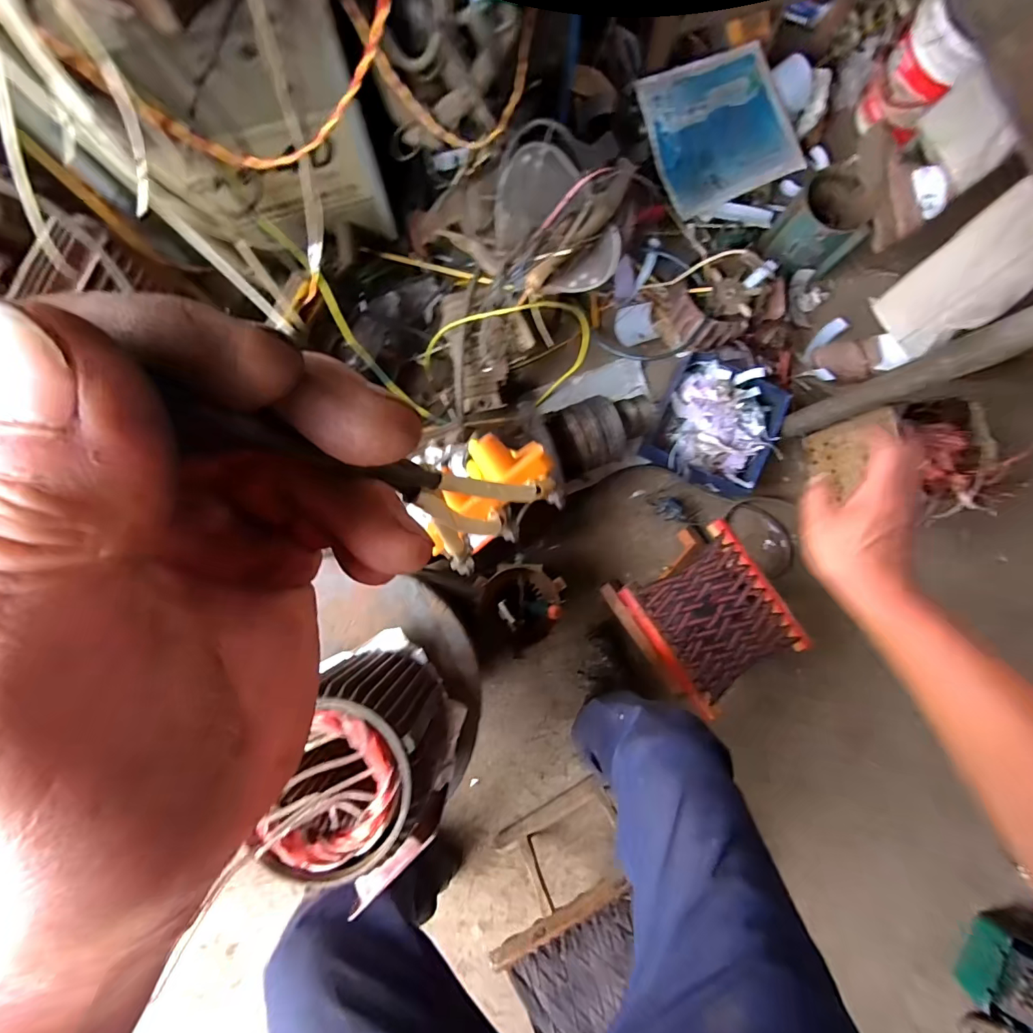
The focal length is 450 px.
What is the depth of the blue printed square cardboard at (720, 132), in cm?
103.9
